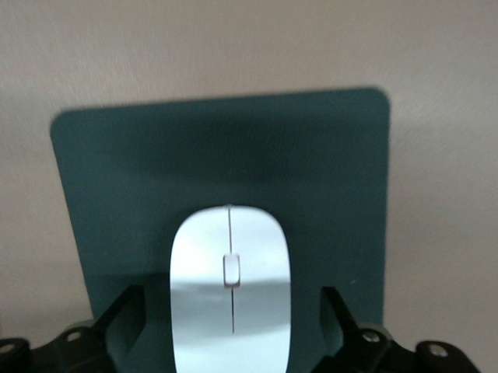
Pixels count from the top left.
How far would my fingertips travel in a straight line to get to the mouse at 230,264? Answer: 3.3 cm
